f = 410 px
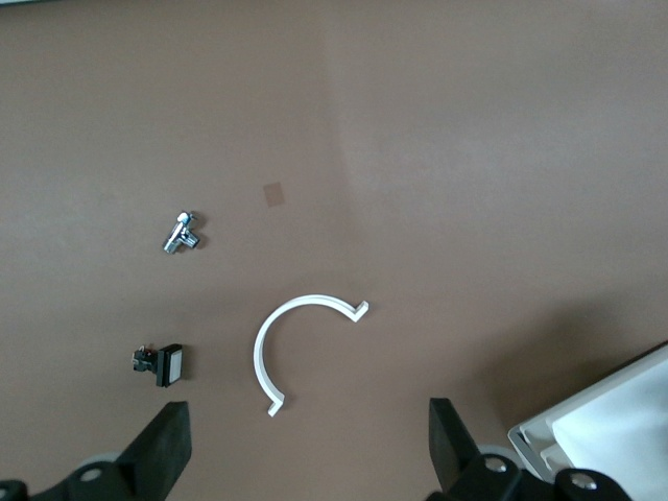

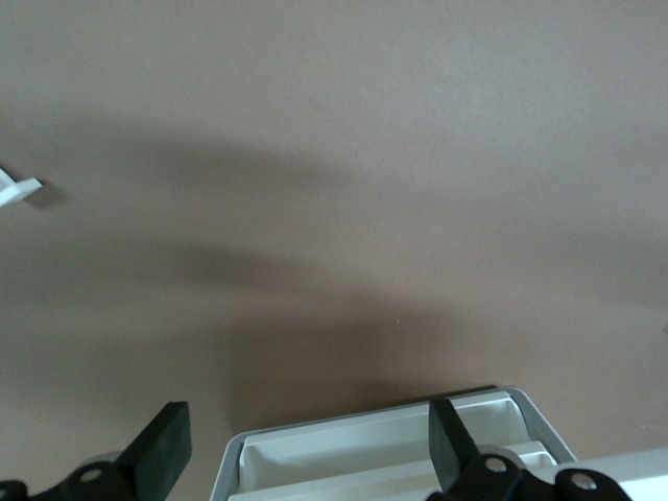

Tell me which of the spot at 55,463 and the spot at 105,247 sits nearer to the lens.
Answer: spot at 105,247
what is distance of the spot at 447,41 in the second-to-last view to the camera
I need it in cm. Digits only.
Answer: 53.0
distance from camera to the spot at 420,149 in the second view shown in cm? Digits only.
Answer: 31.9
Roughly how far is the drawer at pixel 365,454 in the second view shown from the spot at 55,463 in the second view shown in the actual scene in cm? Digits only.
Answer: 30.3
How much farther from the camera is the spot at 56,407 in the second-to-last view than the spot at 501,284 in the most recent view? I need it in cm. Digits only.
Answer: 21.0
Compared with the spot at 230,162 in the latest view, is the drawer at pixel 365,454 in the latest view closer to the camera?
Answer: no
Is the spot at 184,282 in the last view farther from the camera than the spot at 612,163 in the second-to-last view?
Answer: no
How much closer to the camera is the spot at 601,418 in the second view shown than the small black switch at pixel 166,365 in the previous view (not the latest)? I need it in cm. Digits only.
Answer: 12.7
